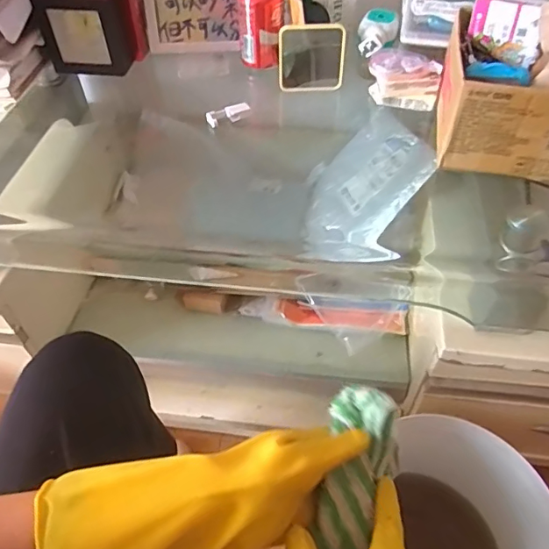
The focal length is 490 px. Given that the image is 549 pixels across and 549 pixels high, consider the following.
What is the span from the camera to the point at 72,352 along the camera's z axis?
50.1 centimetres

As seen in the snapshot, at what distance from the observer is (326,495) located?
15.38 inches

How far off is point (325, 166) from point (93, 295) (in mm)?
485

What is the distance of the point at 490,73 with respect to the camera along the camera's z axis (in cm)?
51.6

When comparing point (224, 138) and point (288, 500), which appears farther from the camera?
point (224, 138)

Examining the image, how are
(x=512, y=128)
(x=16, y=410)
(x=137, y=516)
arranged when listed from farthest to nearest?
(x=512, y=128)
(x=16, y=410)
(x=137, y=516)

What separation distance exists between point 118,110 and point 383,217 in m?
0.516

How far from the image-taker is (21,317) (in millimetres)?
696

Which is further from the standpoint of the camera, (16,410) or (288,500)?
(16,410)

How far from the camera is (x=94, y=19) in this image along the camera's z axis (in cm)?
70.6

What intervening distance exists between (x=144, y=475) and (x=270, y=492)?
0.086m

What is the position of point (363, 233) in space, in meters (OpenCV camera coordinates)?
(0.140, -0.064, 0.781)

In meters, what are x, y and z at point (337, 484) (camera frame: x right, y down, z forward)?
(0.049, 0.163, 0.384)

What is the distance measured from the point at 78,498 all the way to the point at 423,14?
651 mm

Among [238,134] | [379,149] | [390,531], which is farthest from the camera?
[238,134]

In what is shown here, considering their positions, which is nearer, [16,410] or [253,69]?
[16,410]

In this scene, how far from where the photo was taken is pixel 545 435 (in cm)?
70.5

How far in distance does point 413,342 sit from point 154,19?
63.8 cm

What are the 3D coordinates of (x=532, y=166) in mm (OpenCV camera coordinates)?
(285, -119, 545)

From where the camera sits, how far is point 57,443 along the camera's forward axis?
0.473m

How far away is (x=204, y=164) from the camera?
0.976 metres

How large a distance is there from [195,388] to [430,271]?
16.67 inches

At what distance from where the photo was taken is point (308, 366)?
0.799 meters
